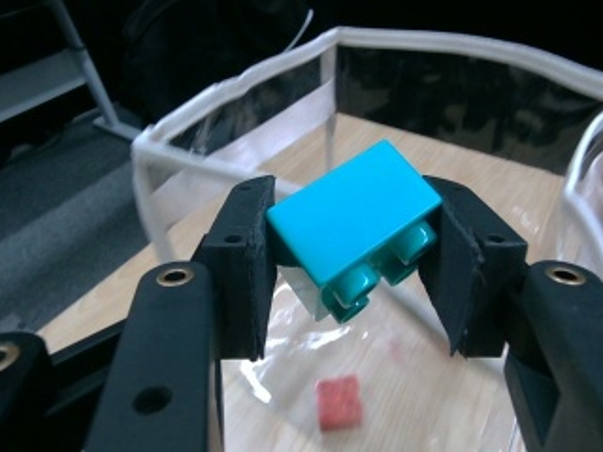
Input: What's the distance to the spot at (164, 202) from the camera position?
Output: 24.3 centimeters.
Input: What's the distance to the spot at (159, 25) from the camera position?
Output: 93.8 centimeters.
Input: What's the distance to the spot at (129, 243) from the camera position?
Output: 145.7 centimeters.
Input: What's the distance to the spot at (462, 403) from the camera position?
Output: 30.2 centimeters.
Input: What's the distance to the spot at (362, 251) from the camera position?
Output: 9.1 centimeters.
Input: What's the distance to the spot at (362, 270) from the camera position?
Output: 9.1 centimeters.
